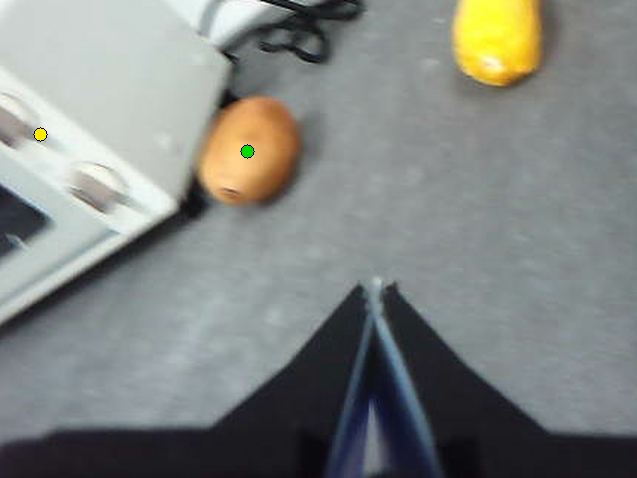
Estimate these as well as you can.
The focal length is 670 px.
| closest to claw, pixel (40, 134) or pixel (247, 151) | pixel (247, 151) |
